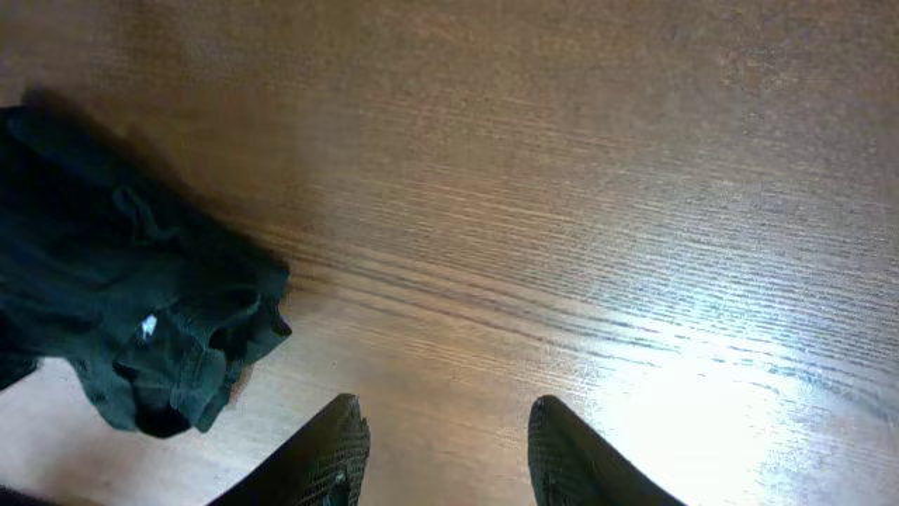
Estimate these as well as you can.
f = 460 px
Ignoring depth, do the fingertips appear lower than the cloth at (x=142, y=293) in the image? Yes.
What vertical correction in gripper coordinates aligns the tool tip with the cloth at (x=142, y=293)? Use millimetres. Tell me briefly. It's 41 mm down.
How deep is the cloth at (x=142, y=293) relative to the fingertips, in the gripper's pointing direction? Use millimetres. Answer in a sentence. For the fingertips to be even with the cloth at (x=142, y=293), the arm must advance 123 mm.
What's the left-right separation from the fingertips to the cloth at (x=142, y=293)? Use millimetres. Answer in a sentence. The left/right displacement of the cloth at (x=142, y=293) relative to the tool tip is 151 mm left.
